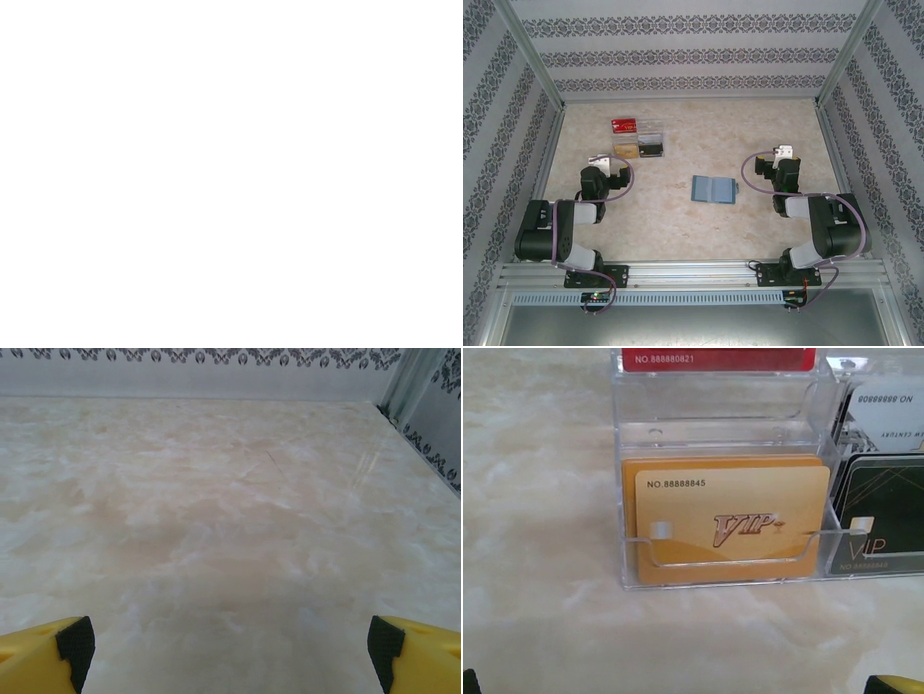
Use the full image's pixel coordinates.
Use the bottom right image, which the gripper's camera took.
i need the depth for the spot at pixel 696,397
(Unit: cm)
~19.9 cm
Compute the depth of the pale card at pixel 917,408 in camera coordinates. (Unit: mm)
~183 mm
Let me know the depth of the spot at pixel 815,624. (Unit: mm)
~180 mm
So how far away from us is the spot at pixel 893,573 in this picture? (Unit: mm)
~203 mm
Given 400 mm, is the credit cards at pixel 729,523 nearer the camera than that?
Yep
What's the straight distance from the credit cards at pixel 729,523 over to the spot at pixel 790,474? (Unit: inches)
~1.3 in
